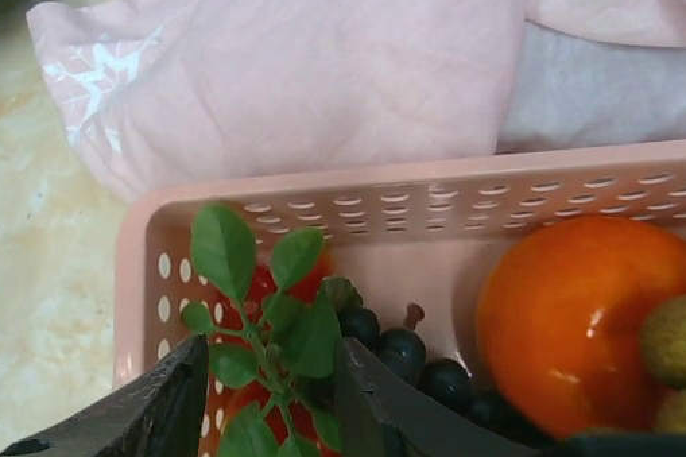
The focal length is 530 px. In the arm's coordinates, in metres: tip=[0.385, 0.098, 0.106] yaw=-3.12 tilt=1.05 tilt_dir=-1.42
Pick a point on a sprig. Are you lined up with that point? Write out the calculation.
Sprig: pixel (286, 353)
Where the gripper would land if lowered vertically: (290, 354)
Error right in the image ≈ -0.001 m
Error up in the image ≈ 0.001 m
Image right, in the arm's axes = (cos(yaw), sin(yaw)) = (cos(-3.12), sin(-3.12)) = (-1.000, -0.022)
Image up, in the arm's axes = (-sin(yaw), cos(yaw)) = (0.022, -1.000)
Move = error right * image right + error up * image up = -0.001 * (-1.000, -0.022) + 0.001 * (0.022, -1.000) = (0.001, -0.001) m
Target = tip + move = (0.385, 0.098) + (0.001, -0.001) = (0.386, 0.097) m
Length of the move = sqrt(0.001^2 + (-0.001)^2) = 0.001 m
Lined up (within 0.02 m)? 0.001 < 0.02, so yes
